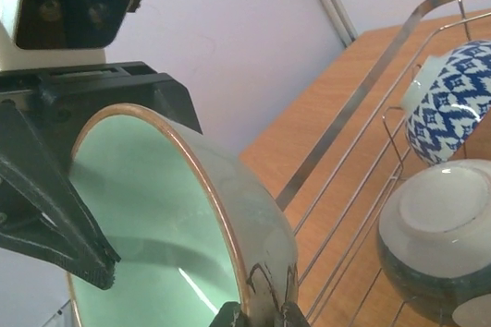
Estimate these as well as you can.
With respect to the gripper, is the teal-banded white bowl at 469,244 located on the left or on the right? Right
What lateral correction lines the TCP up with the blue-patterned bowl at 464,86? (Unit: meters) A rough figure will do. 0.15 meters right
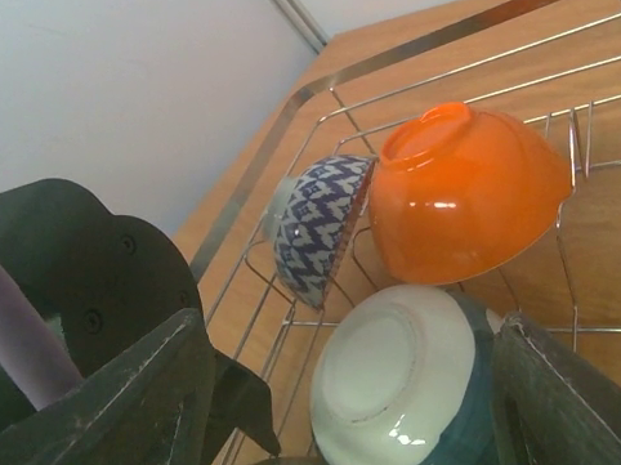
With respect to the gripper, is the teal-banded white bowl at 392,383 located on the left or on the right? Right
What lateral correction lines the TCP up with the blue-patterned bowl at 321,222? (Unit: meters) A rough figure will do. 0.02 meters left
